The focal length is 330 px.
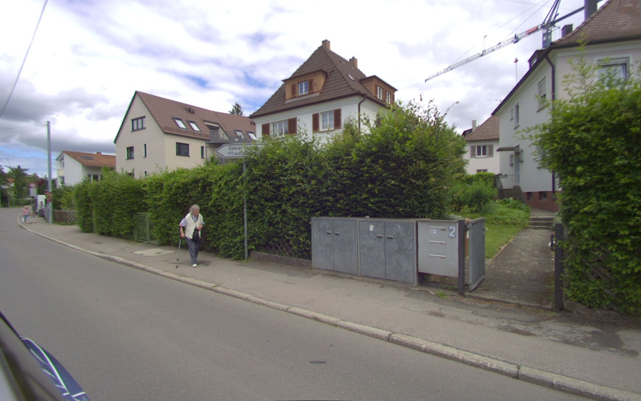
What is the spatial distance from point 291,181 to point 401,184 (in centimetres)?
253

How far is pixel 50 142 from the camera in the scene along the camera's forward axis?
2868cm

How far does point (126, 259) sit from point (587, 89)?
1085cm

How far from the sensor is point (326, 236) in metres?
6.83

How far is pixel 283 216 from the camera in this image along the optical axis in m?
7.87

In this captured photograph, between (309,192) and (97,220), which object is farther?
(97,220)

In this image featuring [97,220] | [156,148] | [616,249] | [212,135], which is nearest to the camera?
[616,249]

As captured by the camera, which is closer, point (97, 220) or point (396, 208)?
point (396, 208)

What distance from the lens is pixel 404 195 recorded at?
20.5 ft

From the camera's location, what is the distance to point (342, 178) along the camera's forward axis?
7.07 metres

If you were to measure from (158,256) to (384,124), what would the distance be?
7.30 meters

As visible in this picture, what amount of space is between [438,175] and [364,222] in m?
1.60

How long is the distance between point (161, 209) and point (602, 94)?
38.9 feet

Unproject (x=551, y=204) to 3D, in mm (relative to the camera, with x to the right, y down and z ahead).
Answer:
(11023, 246, 15561)

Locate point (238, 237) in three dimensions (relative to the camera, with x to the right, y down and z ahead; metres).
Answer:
(-2.03, 0.99, 8.82)

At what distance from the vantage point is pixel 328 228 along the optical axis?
6772mm

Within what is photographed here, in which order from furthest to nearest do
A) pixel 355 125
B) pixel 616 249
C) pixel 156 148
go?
pixel 156 148 → pixel 355 125 → pixel 616 249

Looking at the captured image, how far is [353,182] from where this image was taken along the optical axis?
7.00 m

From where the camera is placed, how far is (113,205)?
49.5ft

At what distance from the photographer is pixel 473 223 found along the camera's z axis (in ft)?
16.7

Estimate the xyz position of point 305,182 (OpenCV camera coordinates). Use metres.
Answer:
(-0.22, -0.37, 7.43)

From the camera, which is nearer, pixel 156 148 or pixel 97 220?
pixel 97 220

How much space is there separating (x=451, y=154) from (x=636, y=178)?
99.2 inches
